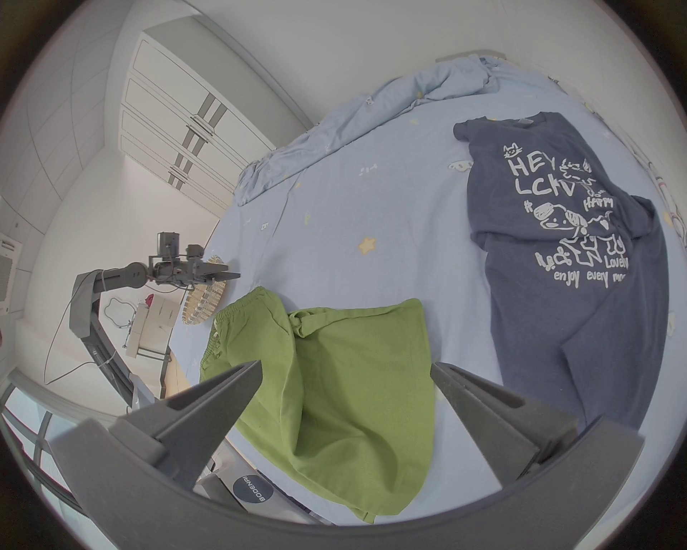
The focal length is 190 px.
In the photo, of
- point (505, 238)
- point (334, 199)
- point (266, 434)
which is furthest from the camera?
point (334, 199)

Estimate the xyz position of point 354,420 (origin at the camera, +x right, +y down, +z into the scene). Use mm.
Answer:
(14, 184, 199)

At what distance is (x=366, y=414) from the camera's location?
196 mm

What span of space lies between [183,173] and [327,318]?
90.18 inches

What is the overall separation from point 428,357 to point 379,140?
0.569 m

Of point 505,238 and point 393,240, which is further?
point 393,240

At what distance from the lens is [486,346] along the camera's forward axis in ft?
0.535

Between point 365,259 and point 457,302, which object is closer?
point 457,302

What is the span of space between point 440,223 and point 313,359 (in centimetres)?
28.4

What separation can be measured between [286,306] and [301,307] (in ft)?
0.152

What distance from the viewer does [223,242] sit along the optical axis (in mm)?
865

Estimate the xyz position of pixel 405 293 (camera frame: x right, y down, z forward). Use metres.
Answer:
(0.085, 0.025, 0.245)

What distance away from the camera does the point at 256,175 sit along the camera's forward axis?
3.095 feet

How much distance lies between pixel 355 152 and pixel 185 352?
1.019m

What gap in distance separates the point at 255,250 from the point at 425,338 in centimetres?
56.0

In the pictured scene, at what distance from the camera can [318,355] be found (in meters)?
0.266

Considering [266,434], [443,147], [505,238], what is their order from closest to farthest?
[505,238]
[266,434]
[443,147]

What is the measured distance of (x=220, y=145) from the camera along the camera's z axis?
1.132m

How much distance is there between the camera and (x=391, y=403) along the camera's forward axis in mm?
187

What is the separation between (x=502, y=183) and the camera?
0.687 ft

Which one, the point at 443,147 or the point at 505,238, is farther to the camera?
the point at 443,147

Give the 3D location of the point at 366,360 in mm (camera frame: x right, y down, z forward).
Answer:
(31, 110, 227)

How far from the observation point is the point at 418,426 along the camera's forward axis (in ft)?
0.508
